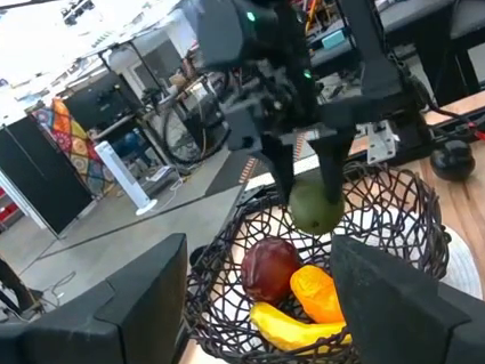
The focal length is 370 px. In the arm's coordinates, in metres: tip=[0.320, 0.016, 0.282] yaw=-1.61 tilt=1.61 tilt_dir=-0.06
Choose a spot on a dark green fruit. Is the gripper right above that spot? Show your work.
Dark green fruit: at (316, 213)
Spot straight below the gripper: below the picture
Error right in the picture ≈ 0.030 m
Error up in the picture ≈ 0.262 m
Picture right, in the arm's axes = (cos(yaw), sin(yaw)) = (cos(-1.61), sin(-1.61)) = (-0.039, -0.999)
Picture up, in the arm's axes = (-sin(yaw), cos(yaw)) = (0.999, -0.039)
Move = error right × picture right + error up × picture up = 0.030 × (-0.039, -0.999) + 0.262 × (0.999, -0.039) = (0.261, -0.040) m
New position = tip + move = (0.320, 0.016) + (0.261, -0.040) = (0.581, -0.024) m
Length of the move = √(0.261² + (-0.040)²) = 0.264 m
Lined up (within 0.02 m)? 0.264 ≥ 0.02, so no
